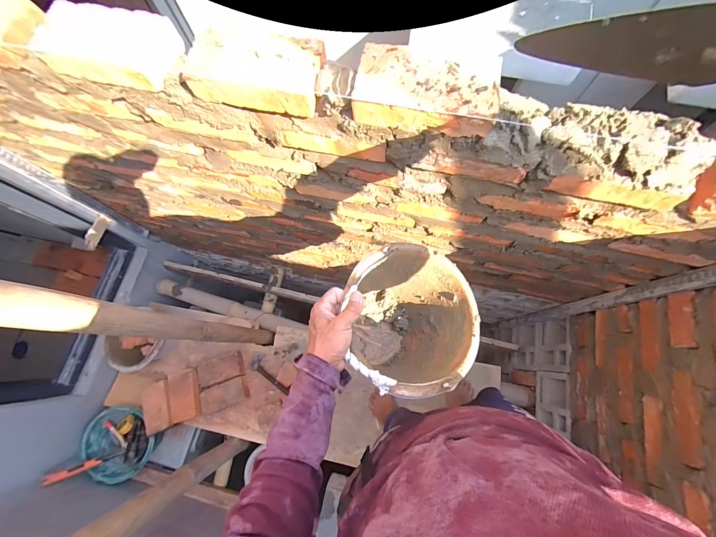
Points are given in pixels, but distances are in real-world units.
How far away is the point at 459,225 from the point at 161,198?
0.886 meters

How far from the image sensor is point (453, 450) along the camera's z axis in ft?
0.895

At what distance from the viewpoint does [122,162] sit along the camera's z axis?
2.551 ft

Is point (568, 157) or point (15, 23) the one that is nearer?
point (568, 157)

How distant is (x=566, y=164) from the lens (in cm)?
43.5

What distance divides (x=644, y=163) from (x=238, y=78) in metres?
0.561

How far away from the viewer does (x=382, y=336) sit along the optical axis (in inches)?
25.26

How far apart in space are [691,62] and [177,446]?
1.763 metres

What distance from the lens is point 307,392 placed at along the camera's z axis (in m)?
0.367

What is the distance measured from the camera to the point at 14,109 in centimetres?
64.6

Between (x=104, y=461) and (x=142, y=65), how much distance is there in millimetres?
1414

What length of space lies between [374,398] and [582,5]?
1.716 meters

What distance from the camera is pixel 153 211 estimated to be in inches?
42.90

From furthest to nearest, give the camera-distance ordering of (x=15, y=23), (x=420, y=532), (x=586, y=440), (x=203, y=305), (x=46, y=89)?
(x=203, y=305)
(x=586, y=440)
(x=46, y=89)
(x=15, y=23)
(x=420, y=532)

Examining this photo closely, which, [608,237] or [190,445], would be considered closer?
[608,237]

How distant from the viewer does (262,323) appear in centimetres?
135.8

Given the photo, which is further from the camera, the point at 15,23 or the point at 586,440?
the point at 586,440

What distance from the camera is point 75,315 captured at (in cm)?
46.1

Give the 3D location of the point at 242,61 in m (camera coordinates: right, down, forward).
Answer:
(-0.164, -0.293, 0.428)

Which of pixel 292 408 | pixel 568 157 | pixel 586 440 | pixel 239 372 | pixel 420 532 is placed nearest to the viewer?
pixel 420 532

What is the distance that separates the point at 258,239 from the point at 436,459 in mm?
1015

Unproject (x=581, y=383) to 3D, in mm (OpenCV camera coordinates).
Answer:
(666, 345, 904)

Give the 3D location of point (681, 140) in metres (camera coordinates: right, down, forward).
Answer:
(0.426, -0.169, 0.399)
